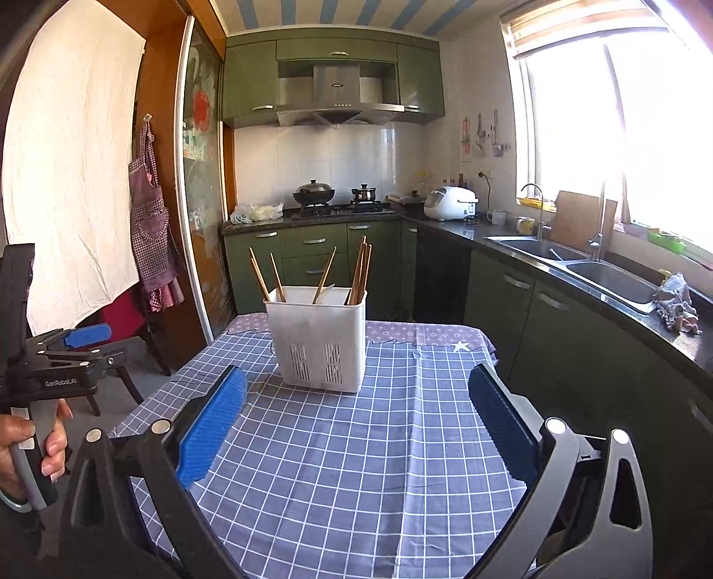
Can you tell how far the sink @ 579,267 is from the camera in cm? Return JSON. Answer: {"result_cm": 76}
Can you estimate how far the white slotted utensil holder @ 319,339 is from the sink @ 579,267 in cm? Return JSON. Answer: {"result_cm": 97}
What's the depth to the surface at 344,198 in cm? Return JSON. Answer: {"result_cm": 228}
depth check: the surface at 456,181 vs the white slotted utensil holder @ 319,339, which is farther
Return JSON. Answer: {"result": "surface at 456,181"}
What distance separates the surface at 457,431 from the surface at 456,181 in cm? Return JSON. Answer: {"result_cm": 201}
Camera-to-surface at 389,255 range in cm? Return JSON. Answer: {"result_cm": 201}
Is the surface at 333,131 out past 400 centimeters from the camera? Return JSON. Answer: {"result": false}
